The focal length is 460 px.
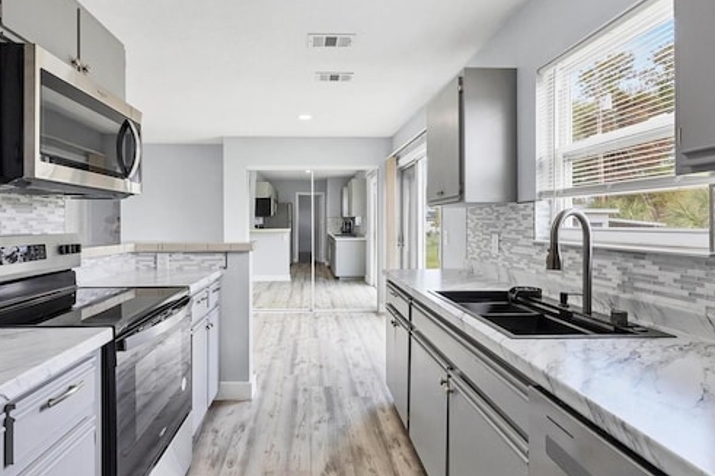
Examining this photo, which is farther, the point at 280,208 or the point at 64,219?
the point at 280,208

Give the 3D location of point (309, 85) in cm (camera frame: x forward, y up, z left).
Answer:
(395, 131, 42)

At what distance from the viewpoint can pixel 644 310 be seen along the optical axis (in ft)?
5.35

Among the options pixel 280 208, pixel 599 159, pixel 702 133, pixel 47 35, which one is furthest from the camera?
pixel 280 208

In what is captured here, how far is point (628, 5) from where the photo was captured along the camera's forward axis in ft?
5.91

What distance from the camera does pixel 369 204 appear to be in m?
7.19

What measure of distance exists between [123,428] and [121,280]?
128 cm

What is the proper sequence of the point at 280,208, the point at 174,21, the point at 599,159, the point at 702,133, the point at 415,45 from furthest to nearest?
the point at 280,208 → the point at 415,45 → the point at 174,21 → the point at 599,159 → the point at 702,133

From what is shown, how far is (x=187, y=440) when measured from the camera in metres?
2.18

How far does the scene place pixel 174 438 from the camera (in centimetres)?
197

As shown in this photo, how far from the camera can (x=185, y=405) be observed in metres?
2.16

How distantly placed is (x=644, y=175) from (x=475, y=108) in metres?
0.99

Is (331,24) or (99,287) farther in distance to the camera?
(331,24)

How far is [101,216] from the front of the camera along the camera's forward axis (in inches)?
116

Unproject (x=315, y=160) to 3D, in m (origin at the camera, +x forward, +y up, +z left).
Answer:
(6.15, 1.03, 0.58)

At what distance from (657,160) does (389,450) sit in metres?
1.85

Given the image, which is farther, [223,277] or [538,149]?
[223,277]

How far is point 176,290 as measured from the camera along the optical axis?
212 centimetres

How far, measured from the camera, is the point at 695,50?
102cm

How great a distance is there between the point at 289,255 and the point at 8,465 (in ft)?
21.2

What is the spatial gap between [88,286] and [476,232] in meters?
2.44

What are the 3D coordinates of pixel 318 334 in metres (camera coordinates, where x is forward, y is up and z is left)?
(5.09, -1.06, 0.45)

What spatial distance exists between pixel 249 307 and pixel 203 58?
1.83m
